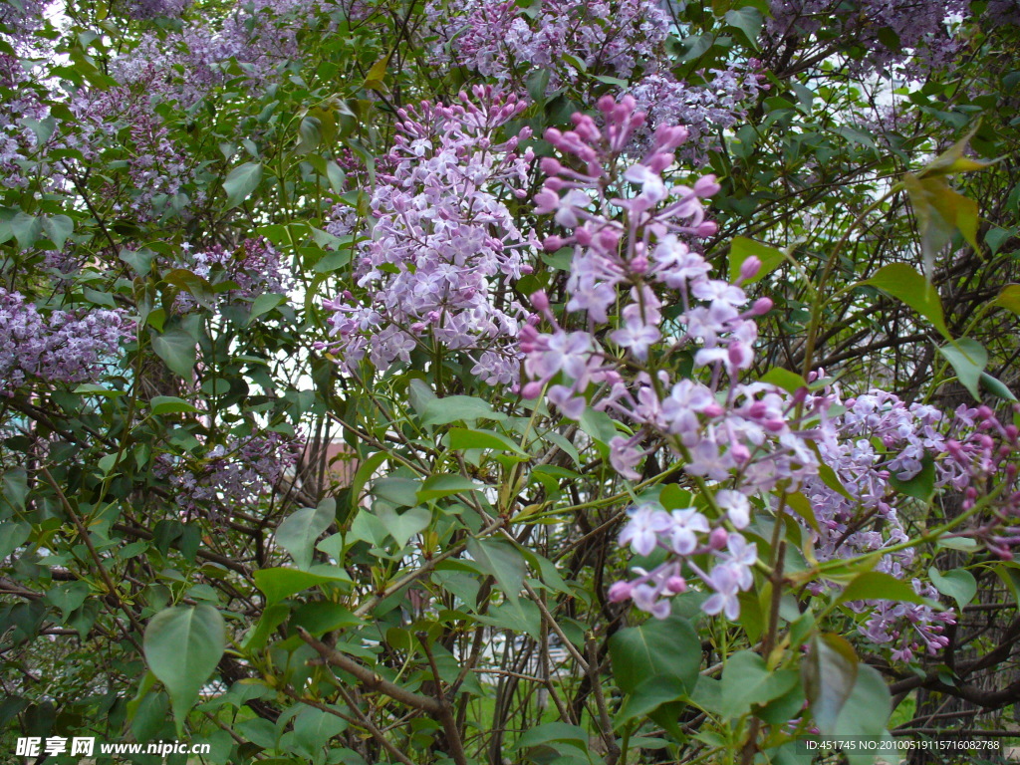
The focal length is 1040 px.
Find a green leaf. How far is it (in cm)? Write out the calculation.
Location: (655, 663)
Edges: (654, 720), (657, 620)
Size in the image = √((657 - 654)² + (720 - 620)²) = 100 px
Actual size ≈ 4.1 cm
Depth = focal length × actual size / size in the image = 1040 × 4.1 / 100 = 42.6 cm
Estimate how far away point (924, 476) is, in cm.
50.6
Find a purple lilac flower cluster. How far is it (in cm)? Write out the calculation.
Location: (642, 345)
Edges: (598, 104), (732, 614)
Size in the image = √((732 - 598)² + (614 - 104)²) = 527 px
Actual size ≈ 17.5 cm
Depth = focal length × actual size / size in the image = 1040 × 17.5 / 527 = 34.5 cm
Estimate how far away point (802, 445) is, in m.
0.342
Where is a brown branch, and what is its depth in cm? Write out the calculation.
Location: (372, 677)
Edges: (298, 634), (438, 714)
Size in the image = √((438 - 298)² + (714 - 634)²) = 161 px
Actual size ≈ 7.0 cm
Depth = focal length × actual size / size in the image = 1040 × 7.0 / 161 = 45.2 cm
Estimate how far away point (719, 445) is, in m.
0.340
